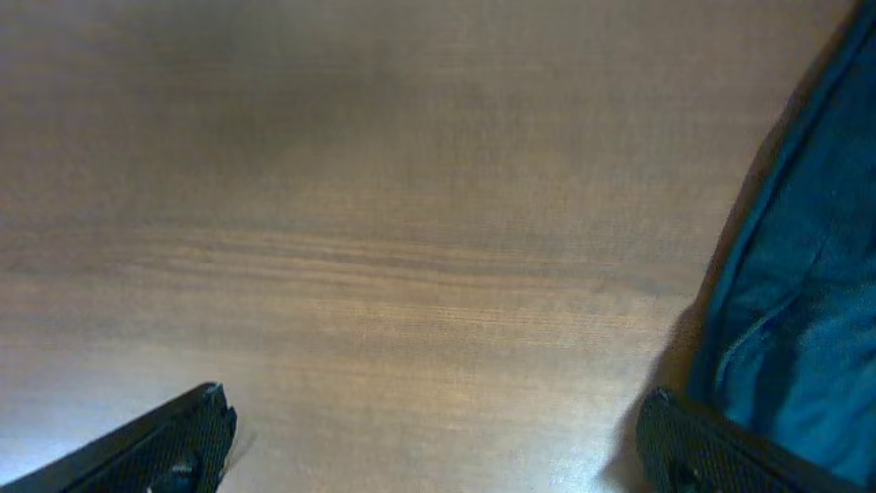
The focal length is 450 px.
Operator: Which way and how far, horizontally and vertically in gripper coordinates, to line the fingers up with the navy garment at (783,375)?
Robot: Right 217 mm, down 117 mm.
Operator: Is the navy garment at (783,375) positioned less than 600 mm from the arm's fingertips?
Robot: Yes.
